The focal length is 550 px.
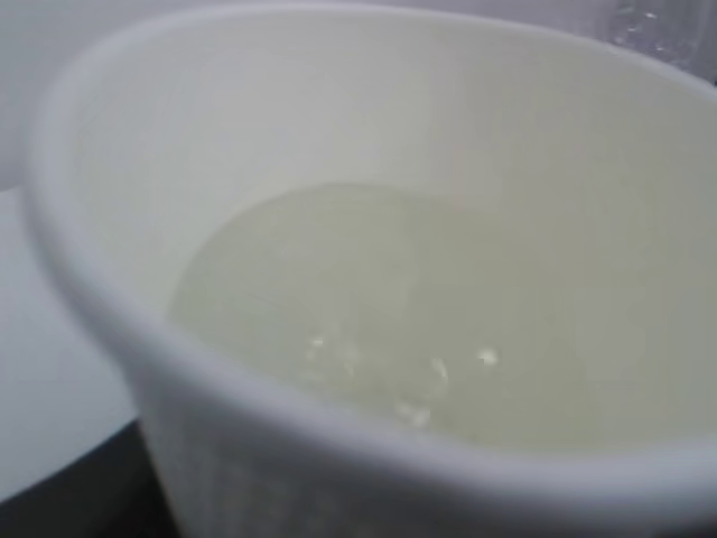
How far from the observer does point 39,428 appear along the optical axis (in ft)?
0.658

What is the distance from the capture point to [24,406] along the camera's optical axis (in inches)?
8.15

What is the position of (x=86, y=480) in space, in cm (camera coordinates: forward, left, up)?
(7.4, 3.6, -3.0)

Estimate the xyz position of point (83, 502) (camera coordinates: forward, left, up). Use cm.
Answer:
(6.9, 3.4, -3.1)

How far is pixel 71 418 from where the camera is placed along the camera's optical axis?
0.206 metres

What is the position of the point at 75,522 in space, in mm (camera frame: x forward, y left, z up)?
(66, 34, -32)

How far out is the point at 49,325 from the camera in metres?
0.240

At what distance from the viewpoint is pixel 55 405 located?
0.210 meters

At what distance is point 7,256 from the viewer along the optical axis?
10.64 inches

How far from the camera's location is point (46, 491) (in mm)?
71

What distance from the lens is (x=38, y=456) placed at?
0.192m

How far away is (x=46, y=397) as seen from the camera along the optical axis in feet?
0.695
